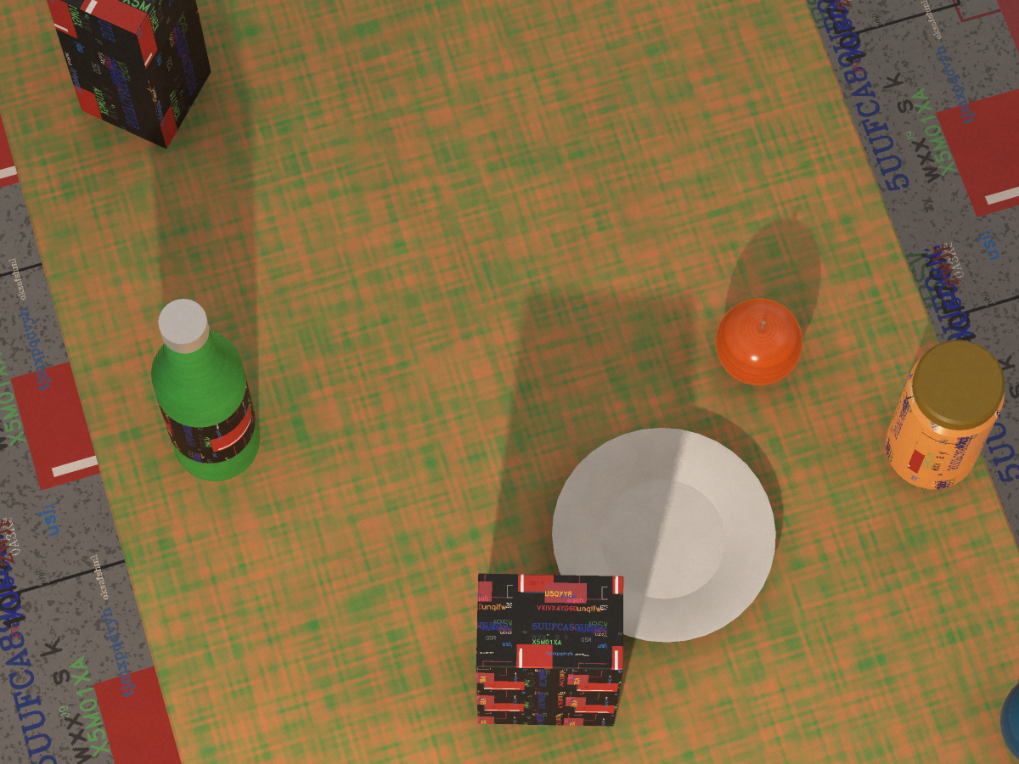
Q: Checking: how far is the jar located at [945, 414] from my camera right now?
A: About 6.2 ft from the camera.
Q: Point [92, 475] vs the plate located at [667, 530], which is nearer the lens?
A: The plate located at [667, 530] is in front.
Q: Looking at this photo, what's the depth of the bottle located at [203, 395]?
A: The camera is 6.1 ft from the bottle located at [203, 395].
